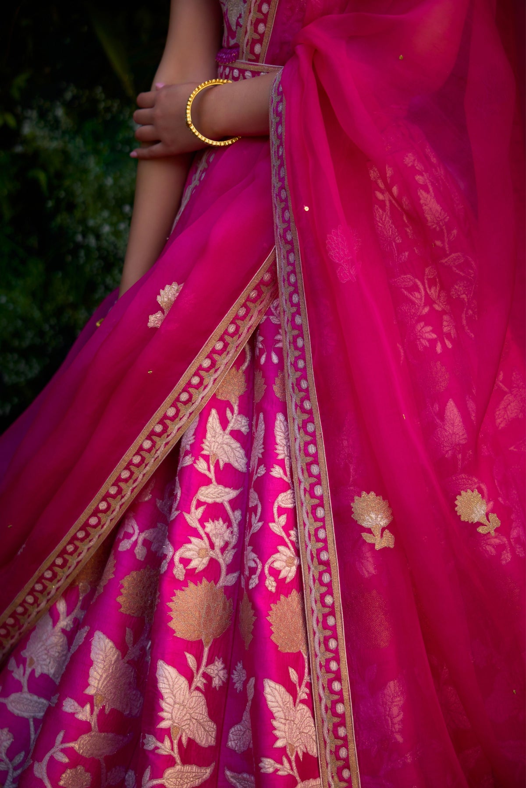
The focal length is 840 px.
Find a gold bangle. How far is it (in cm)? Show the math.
Location: (189, 114)
Endpoints: (201, 82), (212, 144)
Size in pixels = √((212 − 201)² + (144 − 82)²) = 63 px
Actual size ≈ 6.5 cm
Distance = focal length × actual size ÷ size in pixels = 840 × 6.5 ÷ 63 = 86.7 cm
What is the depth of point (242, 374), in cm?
78.3
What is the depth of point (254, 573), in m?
0.699
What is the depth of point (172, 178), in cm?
94.6
